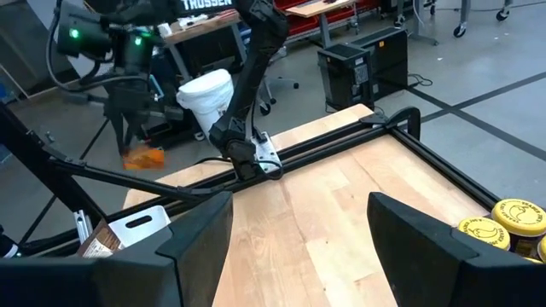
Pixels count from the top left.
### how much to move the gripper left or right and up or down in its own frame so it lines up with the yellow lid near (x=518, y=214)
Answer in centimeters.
27.2 right, then 12.2 down

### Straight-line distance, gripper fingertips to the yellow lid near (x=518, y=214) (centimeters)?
34.8

